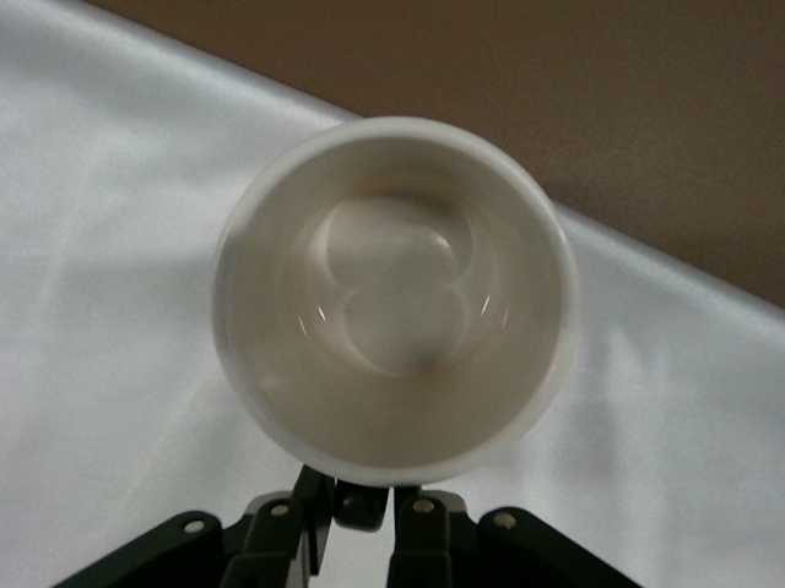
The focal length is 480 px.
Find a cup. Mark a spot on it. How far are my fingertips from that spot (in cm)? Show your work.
Where the fingertips would meet: pixel (364, 468), depth ≈ 16.4 cm
Cup: pixel (396, 288), depth ≈ 18.2 cm
Forward = object depth - fingertip depth = 18.2 - 16.4 = 1.8 cm
Right of the fingertips ≈ 1.1 cm
Down from the fingertips ≈ -6.3 cm
Straight-line distance = √(forward² + right² + down²) = √(1.8² + 1.1² + (-6.3)²) = 6.6 cm
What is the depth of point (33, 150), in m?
0.209
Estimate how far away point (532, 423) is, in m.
0.183
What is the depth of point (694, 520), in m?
0.211
